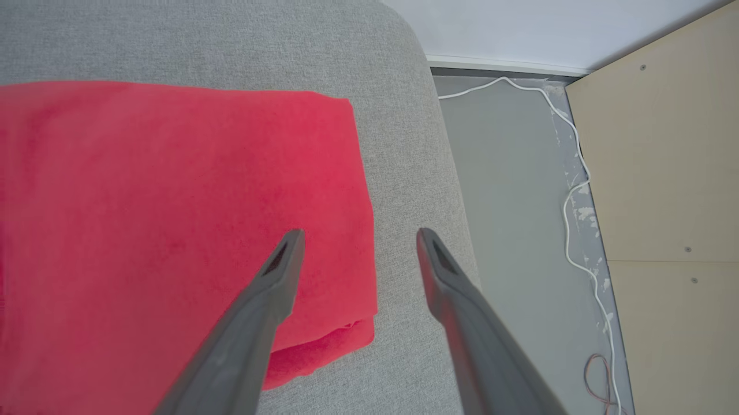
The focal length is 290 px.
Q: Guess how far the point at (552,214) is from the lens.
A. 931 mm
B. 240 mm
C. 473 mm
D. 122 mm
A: A. 931 mm
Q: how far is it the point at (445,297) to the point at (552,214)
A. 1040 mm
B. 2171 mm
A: A. 1040 mm
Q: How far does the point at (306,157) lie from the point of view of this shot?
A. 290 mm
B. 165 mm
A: B. 165 mm
